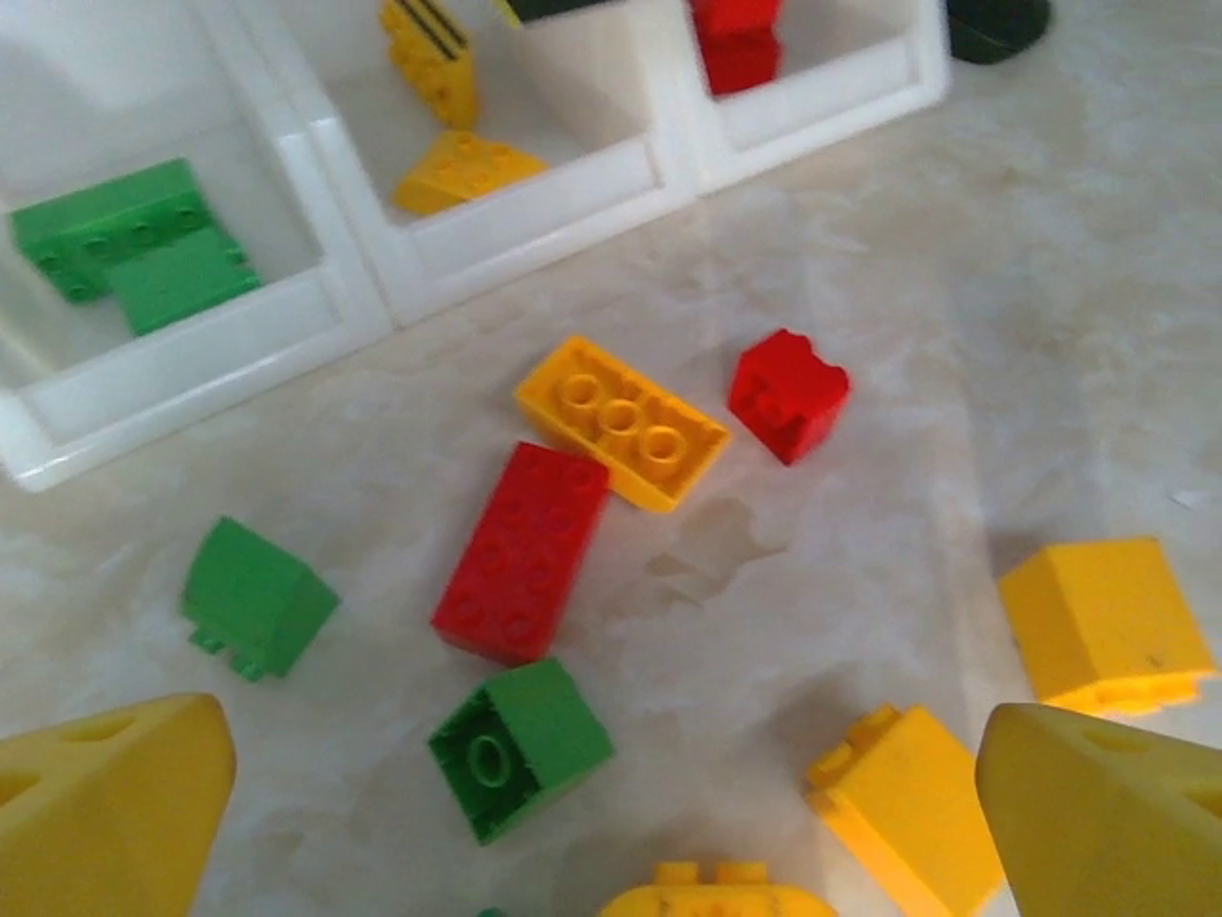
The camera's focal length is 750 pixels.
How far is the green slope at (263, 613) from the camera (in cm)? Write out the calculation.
Physical size ≈ 3.9 cm
Edge pixels: (191, 563), (307, 643)
Apparent size = sqrt((307 - 191)^2 + (643 - 563)^2) = 141 px
Depth = focal length * physical size / apparent size = 750 * 3.9 / 141 = 20.7 cm
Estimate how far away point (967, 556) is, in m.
0.24
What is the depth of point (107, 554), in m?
0.24
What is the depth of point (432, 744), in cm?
20.2
